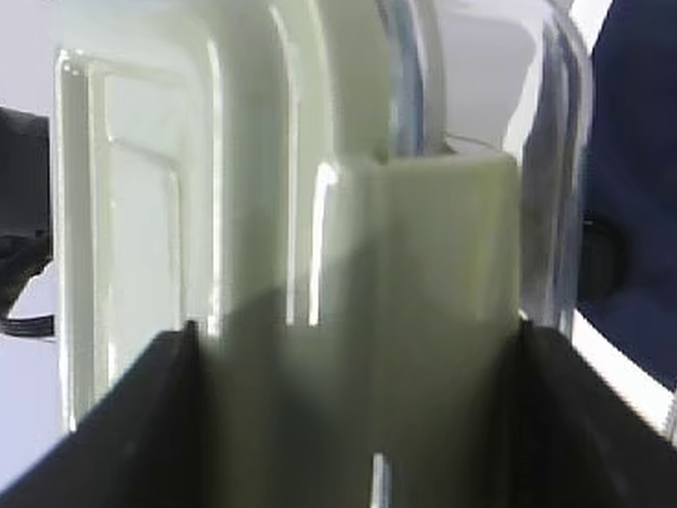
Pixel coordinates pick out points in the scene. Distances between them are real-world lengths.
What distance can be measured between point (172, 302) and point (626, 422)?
6.2 cm

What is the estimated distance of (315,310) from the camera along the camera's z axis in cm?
9.7

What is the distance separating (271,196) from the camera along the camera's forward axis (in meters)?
0.100

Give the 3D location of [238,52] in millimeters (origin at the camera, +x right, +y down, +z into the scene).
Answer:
(-11, -22, 99)

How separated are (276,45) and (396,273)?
2.8cm

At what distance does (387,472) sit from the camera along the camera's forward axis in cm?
10.0

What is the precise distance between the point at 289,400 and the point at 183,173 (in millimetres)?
33

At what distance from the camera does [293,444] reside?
0.102m

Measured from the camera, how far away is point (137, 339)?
139mm

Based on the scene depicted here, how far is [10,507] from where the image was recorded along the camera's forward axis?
7.9cm

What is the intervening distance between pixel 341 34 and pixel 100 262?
7.3 centimetres

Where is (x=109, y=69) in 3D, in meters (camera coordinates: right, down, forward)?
(-0.034, -0.028, 0.135)

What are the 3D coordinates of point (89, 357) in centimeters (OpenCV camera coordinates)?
(-4.3, 1.8, 15.8)

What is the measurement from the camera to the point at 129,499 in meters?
0.081

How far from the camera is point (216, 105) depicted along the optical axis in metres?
0.101

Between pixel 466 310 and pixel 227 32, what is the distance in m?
0.041

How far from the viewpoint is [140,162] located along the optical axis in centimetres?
12.9
